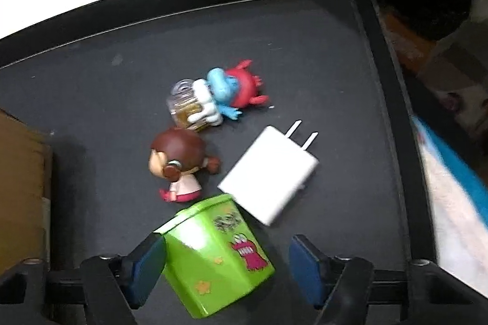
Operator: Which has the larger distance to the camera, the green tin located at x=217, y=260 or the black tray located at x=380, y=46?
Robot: The black tray.
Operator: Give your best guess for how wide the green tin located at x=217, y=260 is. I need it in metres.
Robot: 0.048 m.
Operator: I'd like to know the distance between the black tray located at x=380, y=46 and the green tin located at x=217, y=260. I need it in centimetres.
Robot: 15.9 cm.
